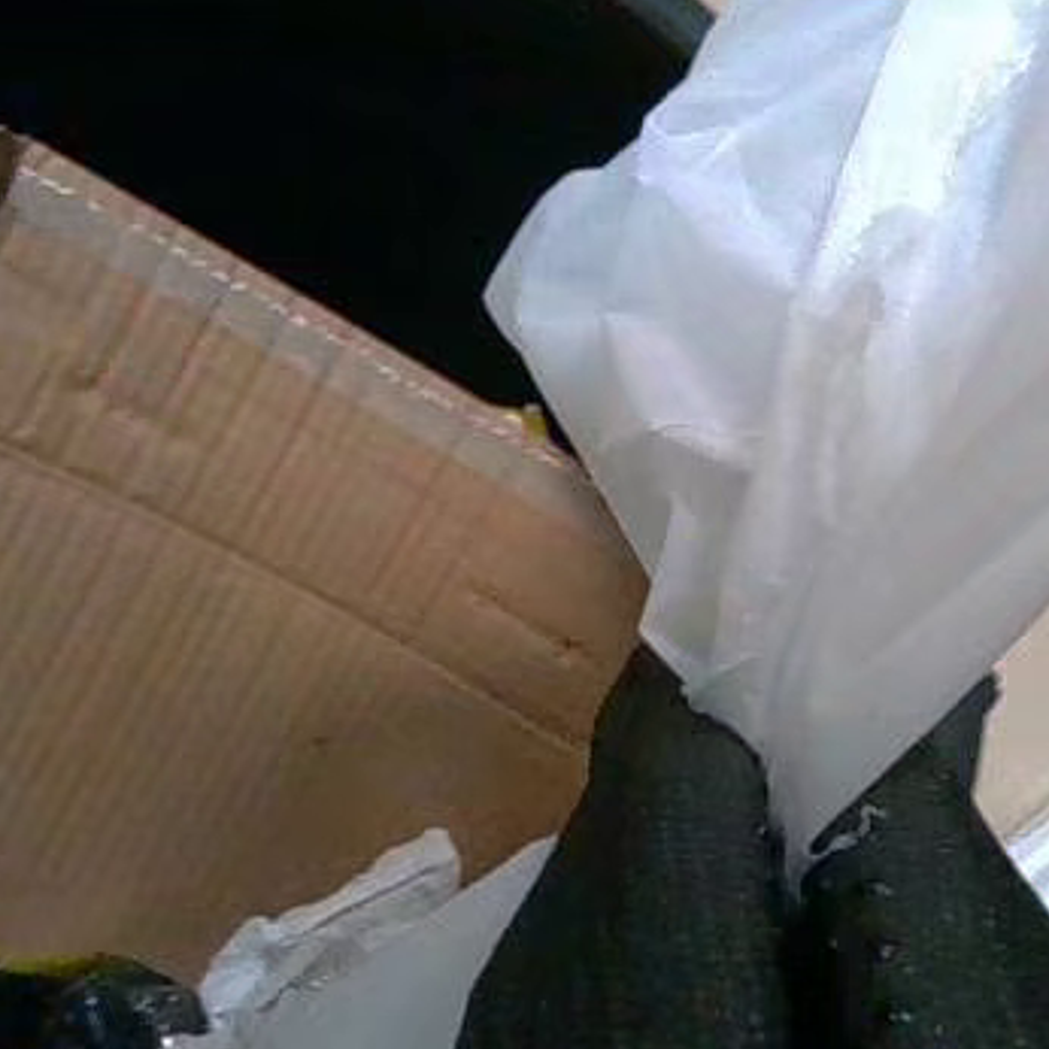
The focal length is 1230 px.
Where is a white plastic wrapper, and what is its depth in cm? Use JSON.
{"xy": [947, 256], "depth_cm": 7.8}
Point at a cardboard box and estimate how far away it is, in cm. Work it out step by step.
Location: (131, 598)
Endpoints: (89, 947), (238, 263)
Span in the image = √((238 - 89)² + (947 - 263)²) = 700 px
Actual span ≈ 13.7 cm
Distance from the camera = focal length · actual span / span in the image = 1230 · 13.7 / 700 = 24.1 cm
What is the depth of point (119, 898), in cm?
24.4
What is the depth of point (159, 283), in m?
0.22
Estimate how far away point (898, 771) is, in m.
0.07
